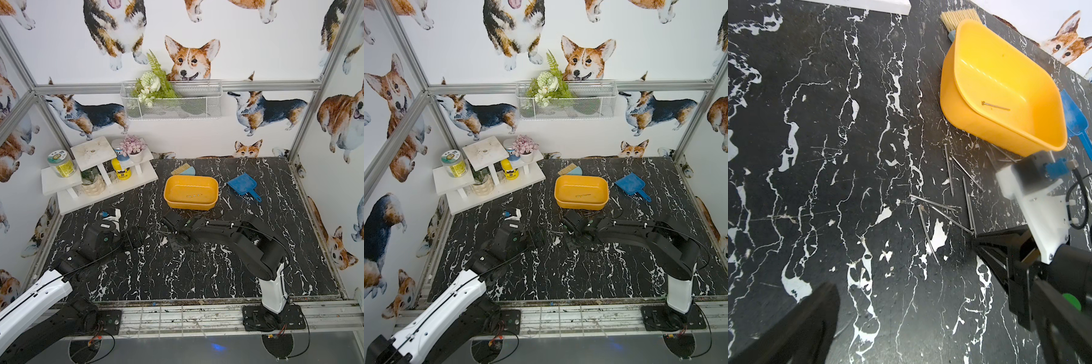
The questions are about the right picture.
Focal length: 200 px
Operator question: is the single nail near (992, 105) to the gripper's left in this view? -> No
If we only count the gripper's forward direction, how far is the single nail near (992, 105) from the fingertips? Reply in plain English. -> The axial distance from the jaws to the single nail near (992, 105) is 12.9 inches.
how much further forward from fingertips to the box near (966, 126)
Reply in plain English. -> The remaining forward travel before the fingers are even with the box near (966, 126) is 9.5 inches.
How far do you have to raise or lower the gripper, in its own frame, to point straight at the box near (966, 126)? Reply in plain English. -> The tool-frame vertical offset from the gripper line to the box near (966, 126) comes out to 0.6 inches up.
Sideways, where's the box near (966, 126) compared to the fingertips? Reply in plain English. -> Laterally, the box near (966, 126) lies away from the gripper tips by 1.8 inches to the right.
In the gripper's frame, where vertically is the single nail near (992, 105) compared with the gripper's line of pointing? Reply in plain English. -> In the end effector frame, the vertical misalignment between the approach axis and the single nail near (992, 105) is 1.2 inches up.
